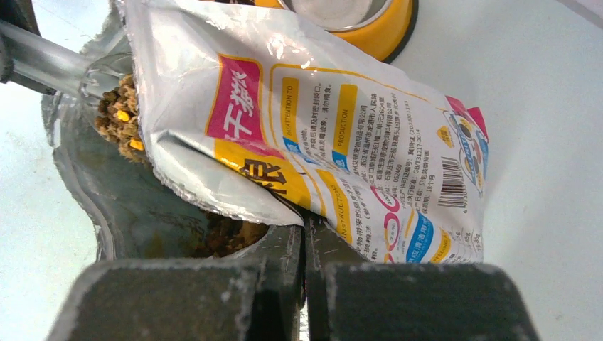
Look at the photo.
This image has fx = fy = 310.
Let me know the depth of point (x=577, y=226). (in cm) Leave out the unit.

34.1

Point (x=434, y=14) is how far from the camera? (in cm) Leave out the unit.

38.0

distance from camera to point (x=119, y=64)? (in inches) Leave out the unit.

7.0

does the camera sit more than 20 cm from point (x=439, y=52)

Yes.

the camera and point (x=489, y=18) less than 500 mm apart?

Yes.

